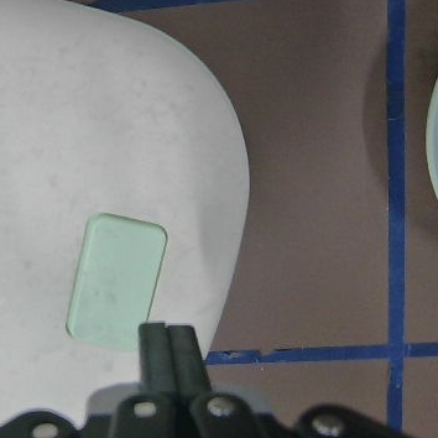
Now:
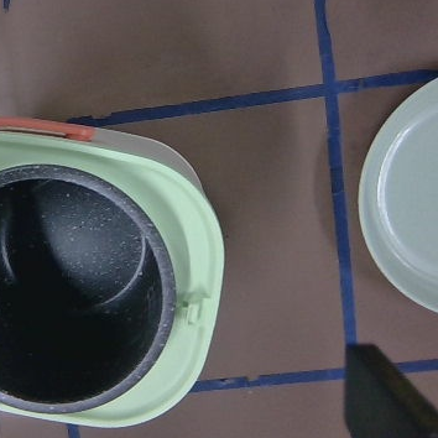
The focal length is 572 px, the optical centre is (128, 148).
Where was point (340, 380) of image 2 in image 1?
[379, 360]
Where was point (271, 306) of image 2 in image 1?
[296, 263]
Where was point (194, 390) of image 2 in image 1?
hidden
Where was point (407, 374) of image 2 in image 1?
out of view
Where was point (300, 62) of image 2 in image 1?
out of view
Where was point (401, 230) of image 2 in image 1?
out of view
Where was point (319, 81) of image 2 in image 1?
out of view
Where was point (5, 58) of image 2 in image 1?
out of view
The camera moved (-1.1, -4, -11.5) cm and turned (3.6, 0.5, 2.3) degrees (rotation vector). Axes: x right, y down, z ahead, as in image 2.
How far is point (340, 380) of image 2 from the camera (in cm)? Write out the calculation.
Match in image 1: (379, 360)
Lens distortion: small
With the camera's turn undone = (379, 360) rotated by (-3.6, -0.5, -2.3) degrees = (389, 390)
Shift in x = 389 - 340 = 49 px
Pixels from centre = 389 - 128 = 261 px
Depth = (focal length × move right - pixels from centre × move ahead) / shift = (572 × (-1.1) - 261 × (-11.5)) / 49 = (-629.2 - (-3001.5)) / 49 = 2372.3 / 49 = 48.4 cm
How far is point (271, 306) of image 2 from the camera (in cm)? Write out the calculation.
Match in image 1: (296, 263)
Lens distortion: small
With the camera's turn undone = (296, 263) rotated by (-3.6, -0.5, -2.3) degrees = (298, 294)
Shift in x = 298 - 271 = 27 px
Pixels from centre = 298 - 128 = 170 px
Depth = (focal length × move right - pixels from centre × move ahead) / shift = (572 × (-1.1) - 170 × (-11.5)) / 27 = (-629.2 - (-1955)) / 27 = 1325.8 / 27 = 49.1 cm
